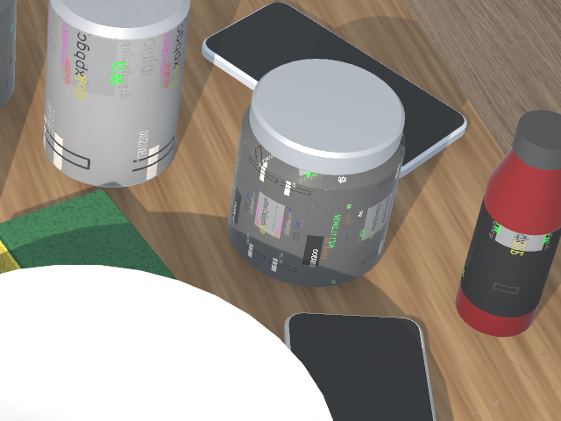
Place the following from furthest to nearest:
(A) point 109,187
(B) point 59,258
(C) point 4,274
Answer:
1. (A) point 109,187
2. (B) point 59,258
3. (C) point 4,274

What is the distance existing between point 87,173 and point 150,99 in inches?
2.37

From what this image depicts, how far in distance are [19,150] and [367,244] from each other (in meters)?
0.21

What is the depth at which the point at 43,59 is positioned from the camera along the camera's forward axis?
39.60 inches

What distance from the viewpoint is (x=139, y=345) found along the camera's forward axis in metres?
0.75

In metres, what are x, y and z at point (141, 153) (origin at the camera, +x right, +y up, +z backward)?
(-0.076, 0.031, -0.914)

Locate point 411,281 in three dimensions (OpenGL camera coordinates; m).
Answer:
(0.071, -0.038, -0.905)

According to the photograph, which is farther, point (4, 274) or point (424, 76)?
point (424, 76)

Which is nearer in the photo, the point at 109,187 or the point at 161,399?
the point at 161,399

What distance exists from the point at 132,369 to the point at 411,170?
0.27 meters

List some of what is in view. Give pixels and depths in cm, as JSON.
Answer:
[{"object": "can", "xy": [113, 88], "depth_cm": 87.7}, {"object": "bottle", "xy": [515, 231], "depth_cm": 83.3}]

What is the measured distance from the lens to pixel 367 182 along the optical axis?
84.4 centimetres

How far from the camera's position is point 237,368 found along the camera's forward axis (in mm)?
729

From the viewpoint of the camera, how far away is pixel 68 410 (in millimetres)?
777

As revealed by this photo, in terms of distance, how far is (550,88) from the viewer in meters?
2.49

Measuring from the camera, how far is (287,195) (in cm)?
84.5

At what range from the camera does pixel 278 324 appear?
869 millimetres

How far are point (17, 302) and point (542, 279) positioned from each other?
0.28 metres
